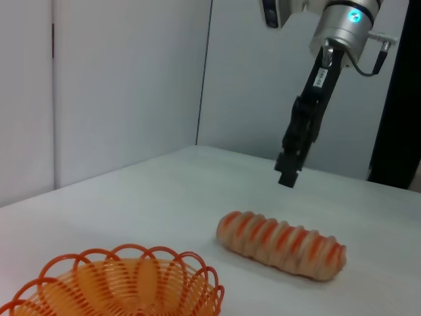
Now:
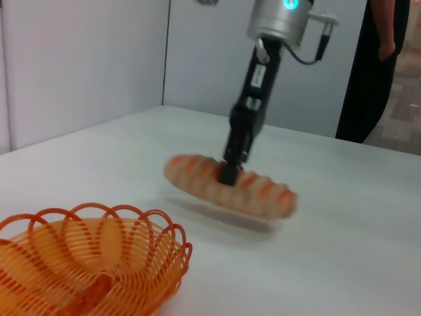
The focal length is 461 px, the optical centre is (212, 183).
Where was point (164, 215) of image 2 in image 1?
[197, 257]
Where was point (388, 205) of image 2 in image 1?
[418, 251]
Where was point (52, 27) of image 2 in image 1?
[98, 75]
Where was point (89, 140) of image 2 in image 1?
[126, 179]
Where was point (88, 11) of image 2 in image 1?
[131, 59]
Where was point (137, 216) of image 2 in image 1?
[172, 257]
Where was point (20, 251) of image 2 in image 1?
[64, 288]
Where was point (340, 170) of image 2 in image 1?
[371, 213]
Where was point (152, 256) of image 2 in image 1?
[185, 297]
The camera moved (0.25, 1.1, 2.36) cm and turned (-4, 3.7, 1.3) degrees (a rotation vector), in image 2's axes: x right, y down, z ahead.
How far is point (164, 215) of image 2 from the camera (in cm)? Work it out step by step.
Match in image 1: (197, 257)
Lens distortion: small
Corrected for the turn = (197, 257) rotated by (4, -3.7, -1.3) degrees = (169, 225)
Shift in y = 225 - 215 = 10 px
Pixels from centre = 225 - 183 = 42 px
Depth = (focal length * move down - pixels from centre * move ahead) / shift = (461 * 1.1 - 42 * 2.36) / 10 = (507.1 - 99.12) / 10 = 407.98 / 10 = 40.8 cm
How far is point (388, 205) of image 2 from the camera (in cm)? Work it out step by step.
Match in image 1: (418, 251)
Lens distortion: small
Corrected for the turn = (418, 251) rotated by (4, -3.7, -1.3) degrees = (383, 213)
Shift in y = 213 - 205 = 8 px, too small to triangulate
Depth ~ 60.2 cm
